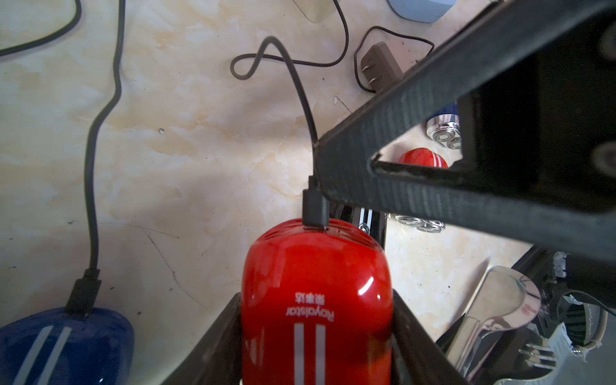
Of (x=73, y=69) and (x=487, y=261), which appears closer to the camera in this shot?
(x=73, y=69)

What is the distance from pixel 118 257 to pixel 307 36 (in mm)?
218

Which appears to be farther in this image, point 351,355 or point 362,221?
point 362,221

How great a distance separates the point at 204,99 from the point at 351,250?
0.484ft

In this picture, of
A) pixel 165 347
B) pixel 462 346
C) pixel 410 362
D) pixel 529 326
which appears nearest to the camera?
pixel 410 362

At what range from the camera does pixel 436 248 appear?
22.7cm

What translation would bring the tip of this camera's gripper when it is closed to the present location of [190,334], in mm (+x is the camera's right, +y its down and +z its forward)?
(-72, 34, 35)

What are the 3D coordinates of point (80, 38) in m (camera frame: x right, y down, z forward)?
(-0.142, -0.085, 0.132)

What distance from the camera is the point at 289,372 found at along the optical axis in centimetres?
6.8

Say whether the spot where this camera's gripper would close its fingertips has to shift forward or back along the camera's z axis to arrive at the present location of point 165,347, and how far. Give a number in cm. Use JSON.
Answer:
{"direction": "forward", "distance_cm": 2.9}

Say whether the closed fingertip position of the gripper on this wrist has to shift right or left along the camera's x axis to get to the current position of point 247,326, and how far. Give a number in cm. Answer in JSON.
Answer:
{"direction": "left", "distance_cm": 2.1}

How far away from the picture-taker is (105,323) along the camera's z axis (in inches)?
4.06

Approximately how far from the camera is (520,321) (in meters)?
0.195

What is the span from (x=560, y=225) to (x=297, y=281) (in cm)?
6.7

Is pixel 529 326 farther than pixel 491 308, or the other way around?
pixel 529 326

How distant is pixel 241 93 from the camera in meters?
0.168

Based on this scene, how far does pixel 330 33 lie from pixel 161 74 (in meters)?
0.158

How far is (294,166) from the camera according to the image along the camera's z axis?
0.580ft

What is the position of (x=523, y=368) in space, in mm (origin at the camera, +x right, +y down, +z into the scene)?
(214, 172, 216)

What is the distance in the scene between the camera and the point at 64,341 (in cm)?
9.0

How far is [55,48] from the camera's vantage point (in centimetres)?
12.7

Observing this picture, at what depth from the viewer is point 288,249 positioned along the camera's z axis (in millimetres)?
71

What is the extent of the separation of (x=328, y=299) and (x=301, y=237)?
2.0 cm

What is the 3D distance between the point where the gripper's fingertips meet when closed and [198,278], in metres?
0.082

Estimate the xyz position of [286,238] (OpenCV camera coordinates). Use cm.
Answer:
(-0.8, 1.7, 7.3)

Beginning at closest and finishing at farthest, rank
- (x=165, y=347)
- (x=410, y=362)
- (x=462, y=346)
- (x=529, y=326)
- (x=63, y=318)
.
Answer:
(x=410, y=362), (x=63, y=318), (x=165, y=347), (x=462, y=346), (x=529, y=326)

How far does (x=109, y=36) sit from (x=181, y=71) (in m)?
0.043
